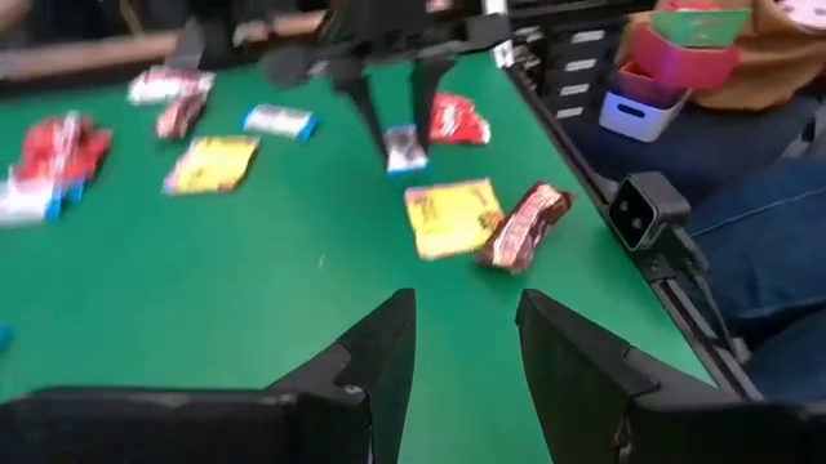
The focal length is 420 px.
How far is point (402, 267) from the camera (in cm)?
32.8
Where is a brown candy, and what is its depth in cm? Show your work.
Pixel: (509, 249)
Edge pixels: (508, 215), (540, 239)
Span in the image = sqrt((540 - 508)^2 + (239 - 215)^2) = 40 px
Actual span: about 3.0 cm
Depth = focal length * actual span / span in the image = 420 * 3.0 / 40 = 31.5 cm
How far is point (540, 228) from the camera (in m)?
0.32
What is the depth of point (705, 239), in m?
0.52
